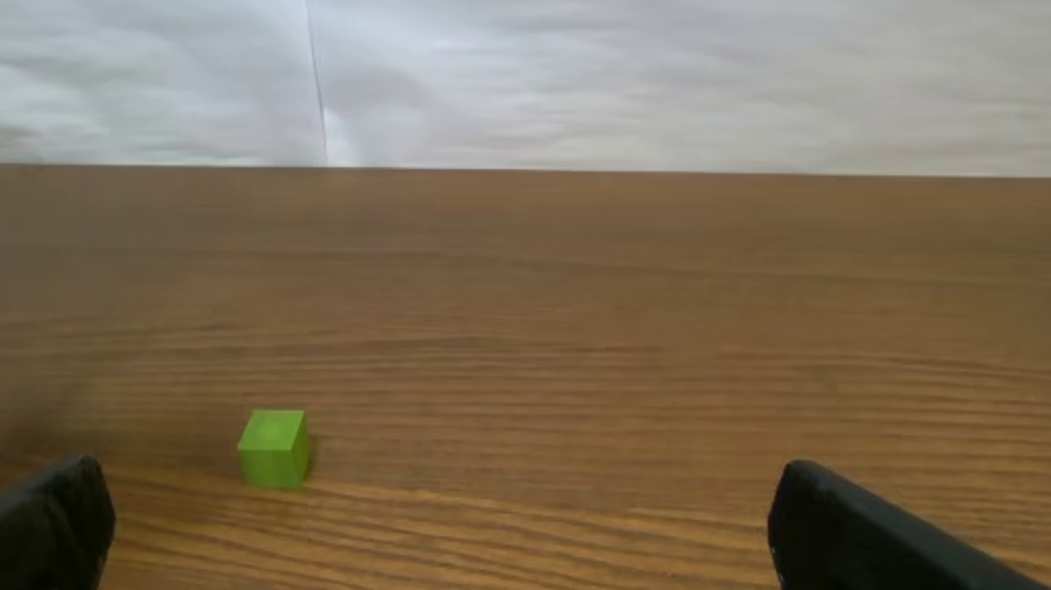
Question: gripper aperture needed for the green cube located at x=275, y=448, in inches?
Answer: Approximately 1.3 inches

